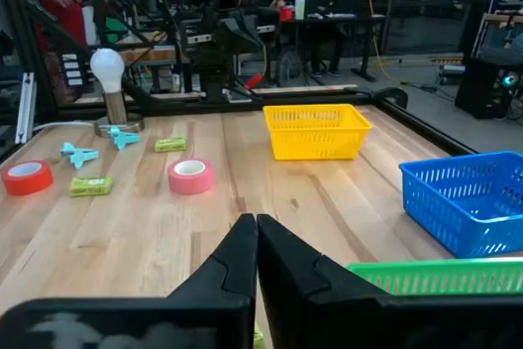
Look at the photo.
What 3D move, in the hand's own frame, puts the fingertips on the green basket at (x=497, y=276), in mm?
Right: 182 millimetres / down: 92 millimetres / forward: 95 millimetres.
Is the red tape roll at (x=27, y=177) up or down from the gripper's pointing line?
Down.
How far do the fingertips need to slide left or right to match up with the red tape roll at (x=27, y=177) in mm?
Left: 286 millimetres.
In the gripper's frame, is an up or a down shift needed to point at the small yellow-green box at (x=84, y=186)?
Down.
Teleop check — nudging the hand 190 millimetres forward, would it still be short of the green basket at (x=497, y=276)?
No.
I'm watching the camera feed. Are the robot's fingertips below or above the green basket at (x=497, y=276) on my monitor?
Above.
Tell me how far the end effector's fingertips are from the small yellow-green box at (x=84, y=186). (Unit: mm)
381 millimetres.
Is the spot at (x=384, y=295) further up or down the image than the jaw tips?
Down.
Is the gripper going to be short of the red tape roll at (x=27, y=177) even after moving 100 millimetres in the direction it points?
Yes.
